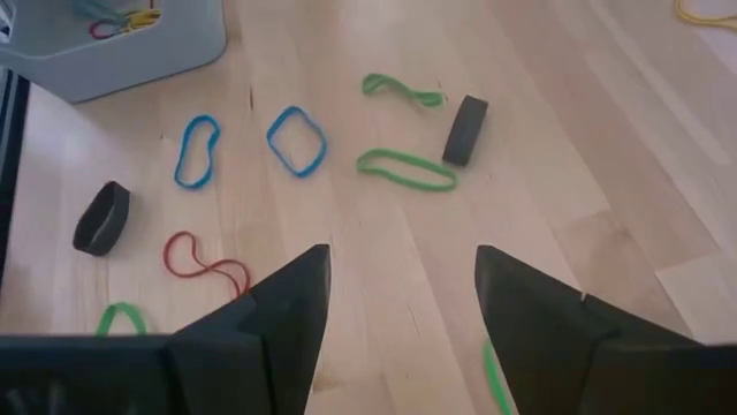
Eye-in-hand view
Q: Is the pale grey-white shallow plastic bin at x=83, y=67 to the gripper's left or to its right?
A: Pretty sure it's left.
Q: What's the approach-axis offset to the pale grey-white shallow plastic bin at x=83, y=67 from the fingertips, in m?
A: 0.26 m in the pointing direction.
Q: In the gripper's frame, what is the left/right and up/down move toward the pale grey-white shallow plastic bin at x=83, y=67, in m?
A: Move the gripper 0.26 m left and 0.05 m up.
